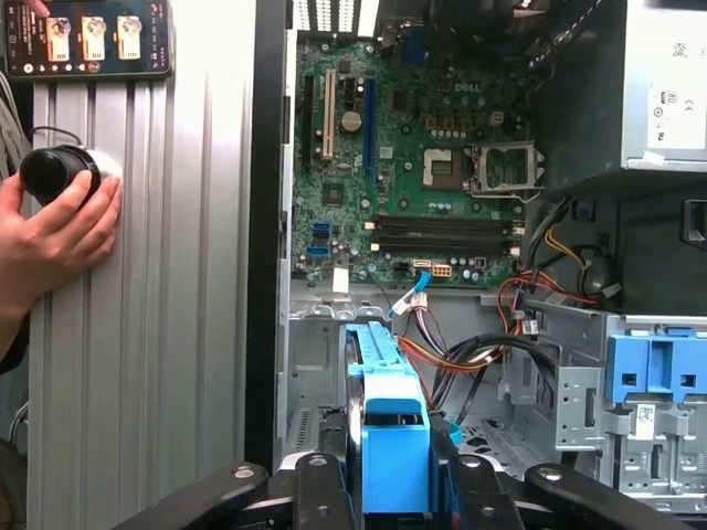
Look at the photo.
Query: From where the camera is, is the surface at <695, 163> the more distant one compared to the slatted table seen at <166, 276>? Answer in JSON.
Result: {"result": false}
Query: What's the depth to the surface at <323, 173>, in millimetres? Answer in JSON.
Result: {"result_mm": 443}
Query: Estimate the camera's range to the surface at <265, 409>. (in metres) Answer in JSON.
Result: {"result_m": 0.289}
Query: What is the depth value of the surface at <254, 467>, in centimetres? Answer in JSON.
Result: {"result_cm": 10.8}
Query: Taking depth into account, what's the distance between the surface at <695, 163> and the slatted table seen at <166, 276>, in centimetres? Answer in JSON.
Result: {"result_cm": 47.3}
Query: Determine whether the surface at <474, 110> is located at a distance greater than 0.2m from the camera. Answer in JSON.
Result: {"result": true}
